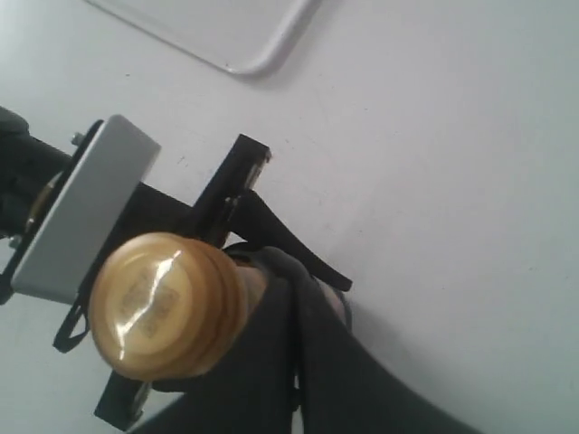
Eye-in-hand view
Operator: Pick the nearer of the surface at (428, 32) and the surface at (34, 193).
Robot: surface at (34, 193)
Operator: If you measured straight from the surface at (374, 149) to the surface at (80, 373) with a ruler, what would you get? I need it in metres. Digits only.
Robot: 0.299
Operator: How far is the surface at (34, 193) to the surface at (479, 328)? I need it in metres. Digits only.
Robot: 0.298
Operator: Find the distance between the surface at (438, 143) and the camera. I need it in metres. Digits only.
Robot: 0.365
